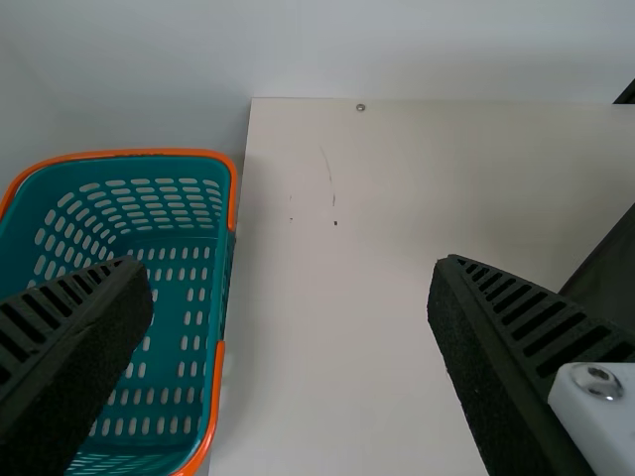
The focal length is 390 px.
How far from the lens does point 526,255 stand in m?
0.481

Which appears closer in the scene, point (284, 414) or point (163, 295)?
point (284, 414)

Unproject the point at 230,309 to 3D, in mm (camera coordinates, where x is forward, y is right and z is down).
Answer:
(444, -100, 90)

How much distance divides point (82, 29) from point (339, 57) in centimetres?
34.1

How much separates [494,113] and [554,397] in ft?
2.008

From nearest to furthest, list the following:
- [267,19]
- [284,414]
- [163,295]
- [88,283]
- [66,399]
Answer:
[66,399], [88,283], [284,414], [267,19], [163,295]

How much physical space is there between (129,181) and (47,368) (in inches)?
19.57

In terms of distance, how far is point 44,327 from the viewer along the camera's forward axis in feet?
0.260

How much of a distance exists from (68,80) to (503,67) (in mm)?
638

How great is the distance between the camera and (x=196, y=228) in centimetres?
62.2

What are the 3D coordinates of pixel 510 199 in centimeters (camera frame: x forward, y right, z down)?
(52.0, 26.0, -4.3)

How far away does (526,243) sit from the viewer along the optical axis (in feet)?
1.604

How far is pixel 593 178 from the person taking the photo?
0.538 meters

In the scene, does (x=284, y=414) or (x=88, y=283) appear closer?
(x=88, y=283)

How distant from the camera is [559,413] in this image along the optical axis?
2.53 inches

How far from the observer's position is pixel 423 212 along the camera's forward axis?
50.8 cm

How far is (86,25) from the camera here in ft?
1.626

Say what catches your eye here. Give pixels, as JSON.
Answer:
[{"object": "teal basket", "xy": [223, 297]}]
